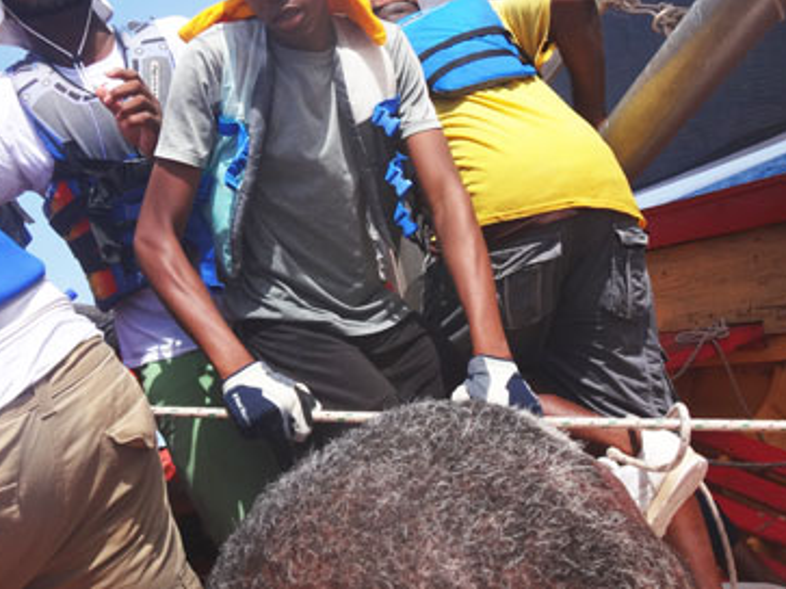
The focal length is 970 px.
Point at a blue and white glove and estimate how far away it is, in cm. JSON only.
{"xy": [269, 403], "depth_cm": 150.8}
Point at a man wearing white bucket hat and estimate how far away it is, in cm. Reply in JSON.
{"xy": [94, 174], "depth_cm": 185.0}
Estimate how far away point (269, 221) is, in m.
1.751
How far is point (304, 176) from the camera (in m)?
1.747
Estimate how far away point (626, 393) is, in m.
1.897
